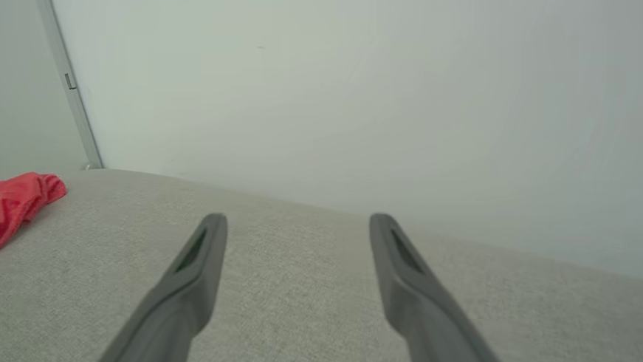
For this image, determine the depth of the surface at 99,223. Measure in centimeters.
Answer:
36.6 centimeters.
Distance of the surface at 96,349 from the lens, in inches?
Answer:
8.3 inches.
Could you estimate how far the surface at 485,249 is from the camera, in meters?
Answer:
0.333 meters.
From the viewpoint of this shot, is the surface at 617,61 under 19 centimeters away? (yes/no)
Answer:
No.
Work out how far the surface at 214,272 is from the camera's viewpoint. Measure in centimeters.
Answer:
8.8 centimeters.
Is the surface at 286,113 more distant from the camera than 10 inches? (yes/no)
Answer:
Yes.
